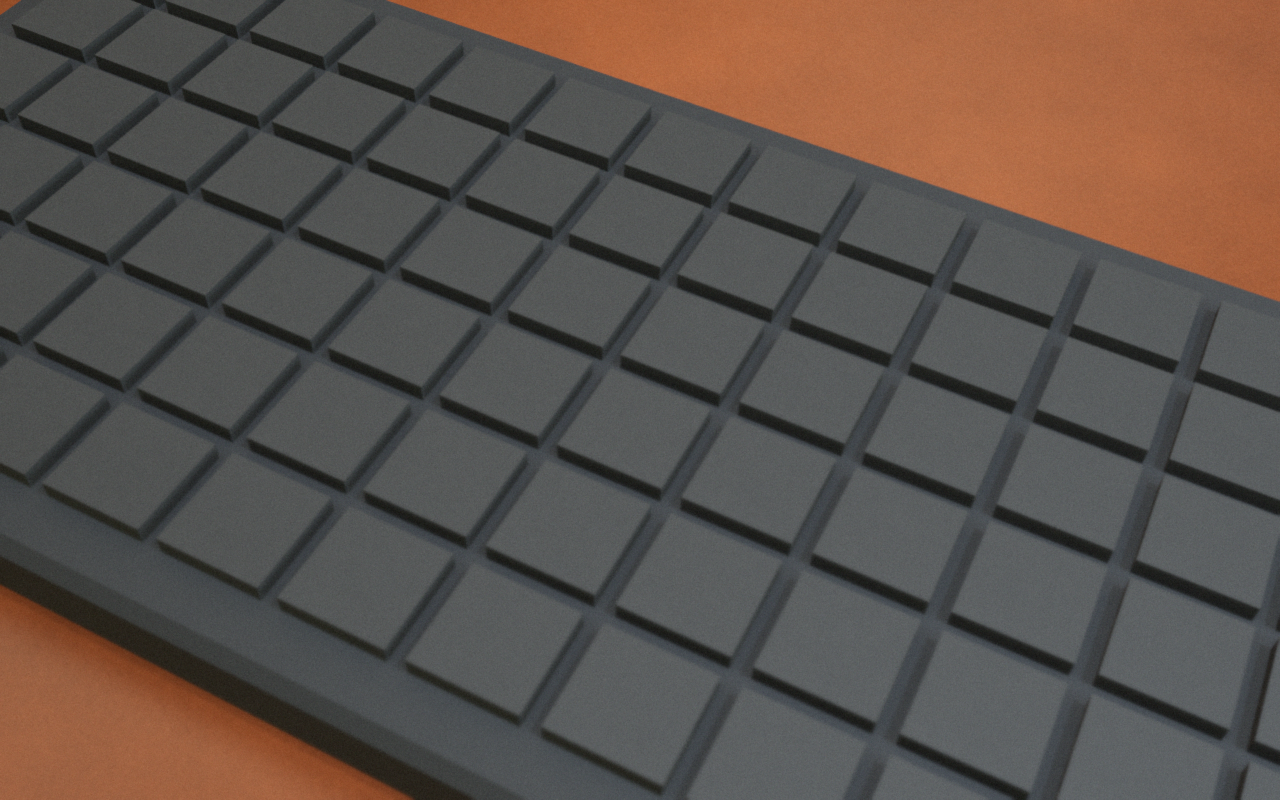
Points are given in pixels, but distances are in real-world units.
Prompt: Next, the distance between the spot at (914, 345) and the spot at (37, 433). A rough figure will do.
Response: 13cm.

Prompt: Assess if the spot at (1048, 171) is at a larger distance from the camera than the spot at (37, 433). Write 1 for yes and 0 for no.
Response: 1

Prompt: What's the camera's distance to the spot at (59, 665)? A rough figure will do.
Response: 19cm.

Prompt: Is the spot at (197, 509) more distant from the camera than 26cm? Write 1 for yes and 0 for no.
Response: 0

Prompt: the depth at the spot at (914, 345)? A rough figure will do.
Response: 21cm.

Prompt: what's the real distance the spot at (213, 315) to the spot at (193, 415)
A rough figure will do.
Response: 2cm.

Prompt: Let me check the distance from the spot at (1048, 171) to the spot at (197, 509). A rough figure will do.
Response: 16cm.

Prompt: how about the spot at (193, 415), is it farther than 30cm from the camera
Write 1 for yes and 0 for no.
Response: 0

